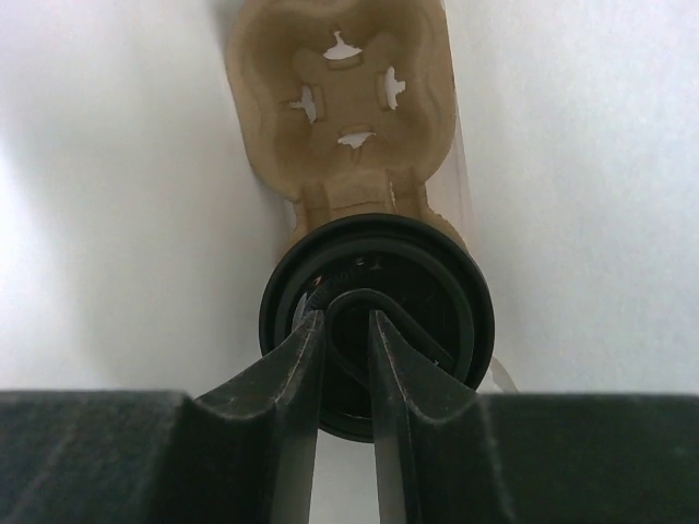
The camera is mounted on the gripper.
<question>which one closer to camera, pixel (x=117, y=317) or pixel (x=397, y=231)?</question>
<answer>pixel (x=397, y=231)</answer>
<question>how much further back is pixel (x=411, y=416) compared to pixel (x=466, y=433)
Give it in centimetres. Just the number.</question>
<answer>2</answer>
<question>Determine the distance from pixel (x=187, y=414) to pixel (x=411, y=416). Give it in centimetres. Just the number.</question>
<answer>3</answer>
<question>What's the distance to pixel (x=187, y=414) from the camera position (centimetres)? Just the number.</question>
<answer>4</answer>
<question>Tell me the distance between the camera and pixel (x=362, y=205). Give it in centimetres. Just the number.</question>
<answer>20</answer>
<question>Checking: how far is pixel (x=497, y=478) from my camera right now (centimetres)? Just the number.</question>
<answer>3</answer>
<question>Measure pixel (x=466, y=433) to pixel (x=117, y=317), straight line. Give it in centimetres. Just the number.</question>
<answer>22</answer>
